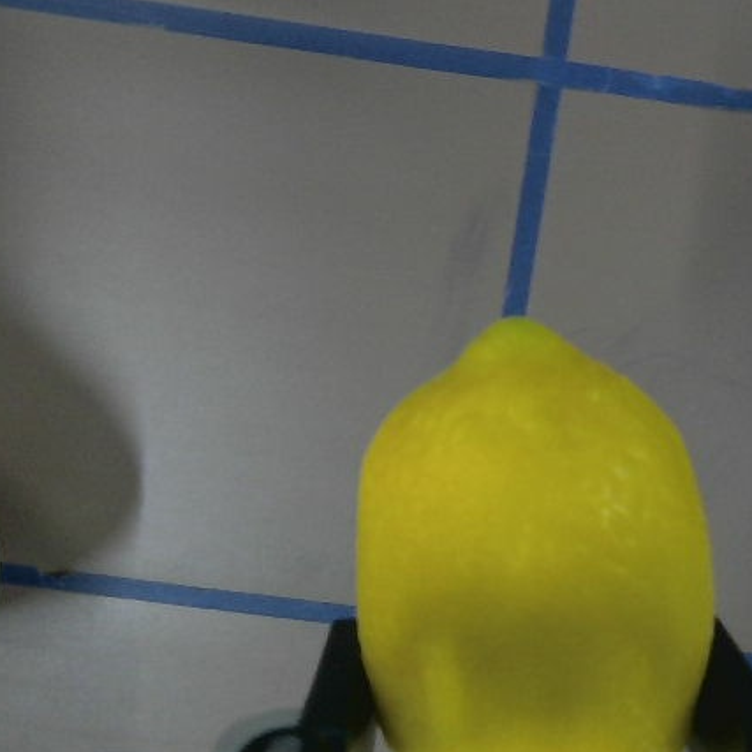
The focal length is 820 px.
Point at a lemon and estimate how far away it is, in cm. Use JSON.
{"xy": [536, 585], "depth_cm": 12.6}
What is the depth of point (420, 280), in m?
0.331
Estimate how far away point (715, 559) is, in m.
0.357
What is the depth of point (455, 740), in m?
0.132
